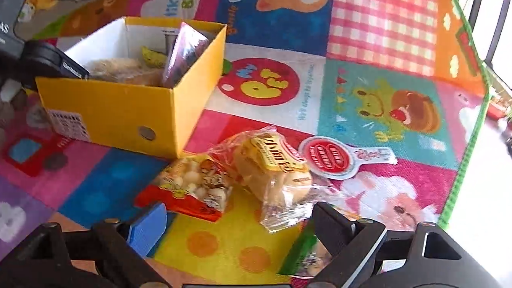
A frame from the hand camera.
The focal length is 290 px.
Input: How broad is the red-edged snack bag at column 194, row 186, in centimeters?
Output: Probably around 6.2 centimeters.
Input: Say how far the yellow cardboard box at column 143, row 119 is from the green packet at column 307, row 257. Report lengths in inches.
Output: They're about 6.8 inches apart.
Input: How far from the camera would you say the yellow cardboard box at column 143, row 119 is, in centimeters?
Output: I'd estimate 23.9 centimeters.
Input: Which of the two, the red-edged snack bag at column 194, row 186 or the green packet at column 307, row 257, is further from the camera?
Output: Looks like the red-edged snack bag.
